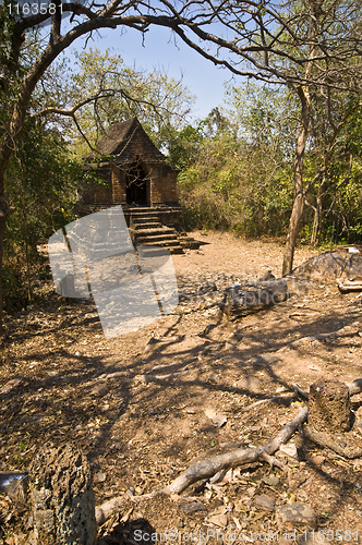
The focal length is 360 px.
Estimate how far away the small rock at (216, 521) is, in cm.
252.3
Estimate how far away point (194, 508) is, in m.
2.648
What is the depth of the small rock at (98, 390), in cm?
480.1
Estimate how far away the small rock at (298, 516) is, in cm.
241.0
